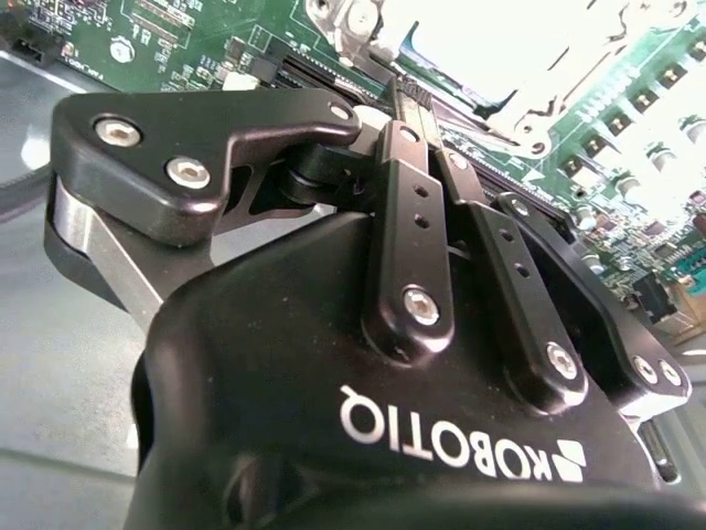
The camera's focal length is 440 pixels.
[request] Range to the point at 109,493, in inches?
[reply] 3.5
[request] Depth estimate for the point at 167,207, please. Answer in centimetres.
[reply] 6.6
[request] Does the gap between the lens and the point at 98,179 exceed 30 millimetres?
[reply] yes
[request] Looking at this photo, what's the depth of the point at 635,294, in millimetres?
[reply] 217
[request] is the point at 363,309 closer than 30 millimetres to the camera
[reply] no
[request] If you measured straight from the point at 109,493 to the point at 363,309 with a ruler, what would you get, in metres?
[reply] 0.068
